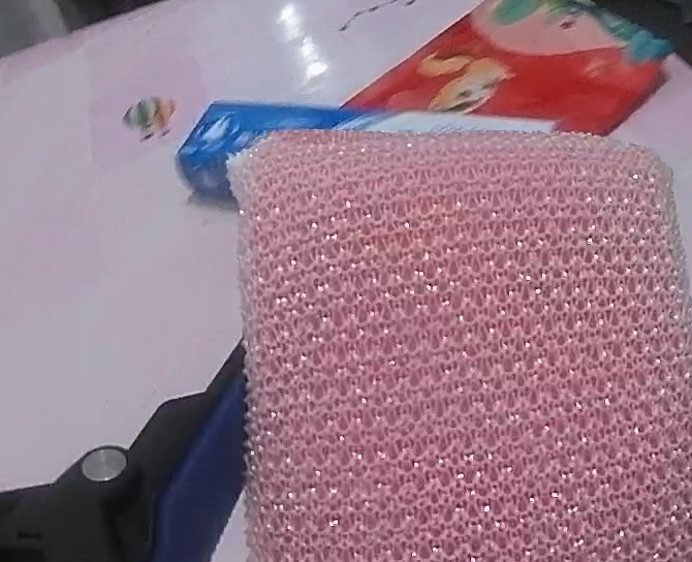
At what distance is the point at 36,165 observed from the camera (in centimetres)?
43.1

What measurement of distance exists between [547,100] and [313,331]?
0.907 ft

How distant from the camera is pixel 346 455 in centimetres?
9.4

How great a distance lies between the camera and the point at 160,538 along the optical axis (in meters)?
0.075

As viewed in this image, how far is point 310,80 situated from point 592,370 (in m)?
0.350

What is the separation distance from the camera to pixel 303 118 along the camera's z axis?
325 mm

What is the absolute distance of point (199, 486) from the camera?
8.6 cm

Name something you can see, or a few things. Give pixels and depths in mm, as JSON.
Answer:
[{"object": "sponge", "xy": [476, 408], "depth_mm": 93}]

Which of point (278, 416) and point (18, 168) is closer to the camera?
point (278, 416)

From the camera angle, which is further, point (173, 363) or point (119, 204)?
point (119, 204)

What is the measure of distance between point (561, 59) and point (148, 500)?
1.113 feet

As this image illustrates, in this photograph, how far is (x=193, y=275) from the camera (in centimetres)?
32.9

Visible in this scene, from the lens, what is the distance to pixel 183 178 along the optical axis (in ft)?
1.143

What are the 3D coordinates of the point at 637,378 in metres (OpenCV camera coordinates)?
(0.045, 0.017, 0.091)

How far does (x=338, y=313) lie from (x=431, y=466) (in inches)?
1.09

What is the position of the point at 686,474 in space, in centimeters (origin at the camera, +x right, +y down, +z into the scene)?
(5.1, 3.2, 8.6)

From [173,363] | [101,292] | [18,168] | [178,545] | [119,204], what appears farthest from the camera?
[18,168]

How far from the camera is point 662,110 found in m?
0.308
